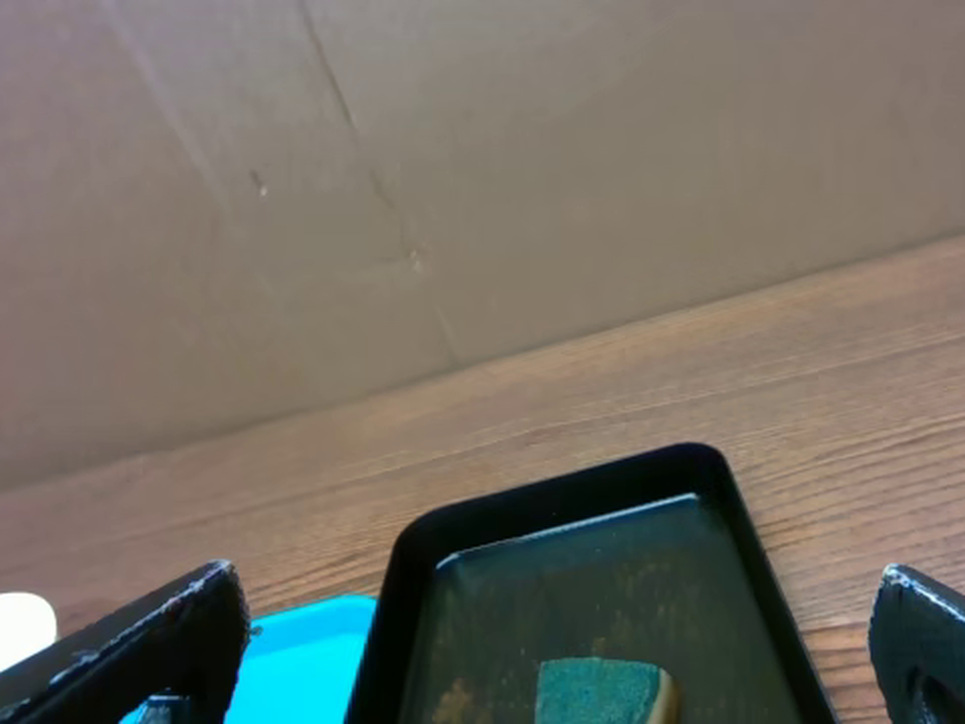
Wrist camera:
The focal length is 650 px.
### Up or down in the image to point at the green sponge at (x=594, y=690)? Answer in a sentence.
In the wrist camera image, pointing straight at the green sponge at (x=594, y=690) requires the gripper to move down.

### quick check: the tray at (x=604, y=562) left or right of the tool tip
Answer in a sentence.
The tray at (x=604, y=562) lies to the gripper's right.

### Can you tell how far the green sponge at (x=594, y=690) is from the camera? Answer in a sentence.
The green sponge at (x=594, y=690) appears at a camera distance of 25.9 cm.

### side-to-side offset of the green sponge at (x=594, y=690) from fingertips
Answer in a sentence.
Relative to the jaws, the side-to-side position of the green sponge at (x=594, y=690) is 1.5 cm to the right.

### After going 9 cm forward, am I still short of the tray at (x=604, y=562)?
Yep.

